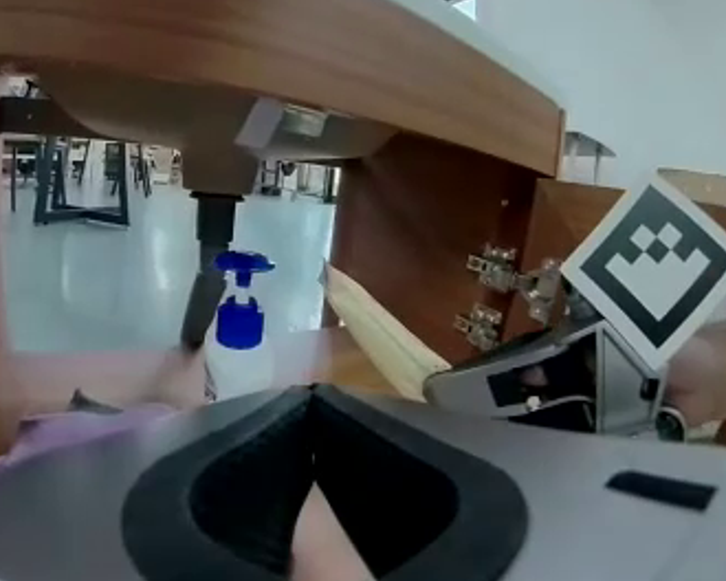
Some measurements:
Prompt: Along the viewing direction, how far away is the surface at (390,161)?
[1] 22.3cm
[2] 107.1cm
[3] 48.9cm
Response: 3

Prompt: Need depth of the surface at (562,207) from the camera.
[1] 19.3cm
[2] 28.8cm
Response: 2

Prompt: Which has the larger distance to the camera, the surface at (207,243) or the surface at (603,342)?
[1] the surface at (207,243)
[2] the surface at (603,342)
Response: 1

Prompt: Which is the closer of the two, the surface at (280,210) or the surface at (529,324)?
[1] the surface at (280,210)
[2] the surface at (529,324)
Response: 2

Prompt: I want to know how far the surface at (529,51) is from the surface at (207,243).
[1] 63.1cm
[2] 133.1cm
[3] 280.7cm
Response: 3

